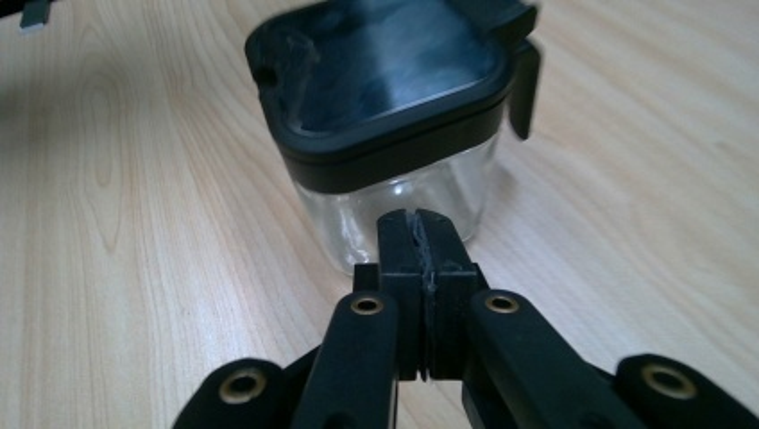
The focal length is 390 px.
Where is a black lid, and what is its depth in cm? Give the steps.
Location: (383, 75)
Opposite edges: (268, 118), (502, 45)
Span in the image = sqrt((502 - 268)^2 + (118 - 45)^2) = 245 px
Real span ≈ 7.3 cm
Distance = focal length * real span / span in the image = 390 * 7.3 / 245 = 11.6 cm
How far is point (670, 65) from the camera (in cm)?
23.1
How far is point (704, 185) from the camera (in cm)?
18.3
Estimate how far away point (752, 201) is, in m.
0.18
